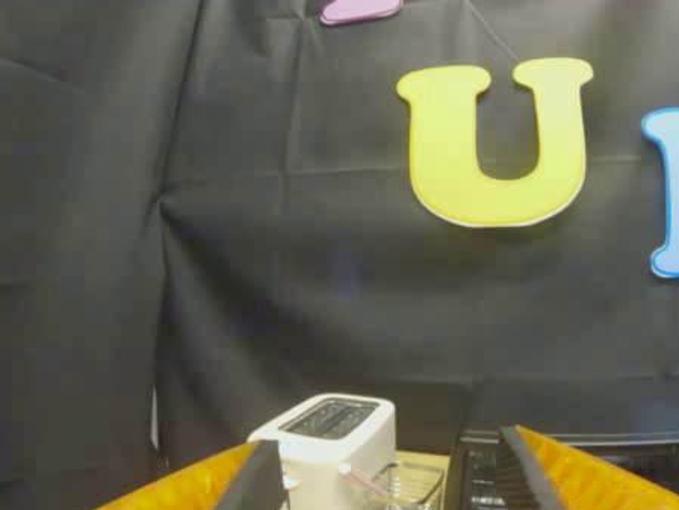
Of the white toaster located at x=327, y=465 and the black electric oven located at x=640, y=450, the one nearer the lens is the black electric oven.
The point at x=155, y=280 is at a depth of 90.1 centimeters.
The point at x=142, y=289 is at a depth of 87.0 centimeters.
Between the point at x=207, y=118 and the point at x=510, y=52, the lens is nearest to the point at x=510, y=52.
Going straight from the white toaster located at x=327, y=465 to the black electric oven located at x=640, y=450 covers 31.9 centimeters.
